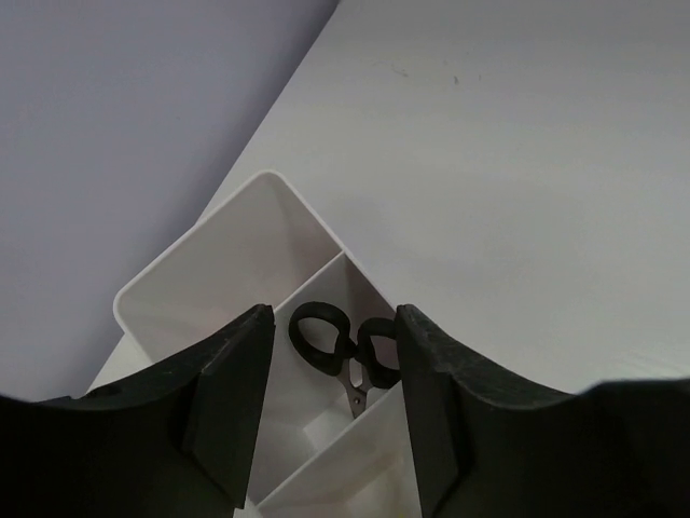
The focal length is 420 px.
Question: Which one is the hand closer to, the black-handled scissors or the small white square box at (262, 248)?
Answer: black-handled scissors

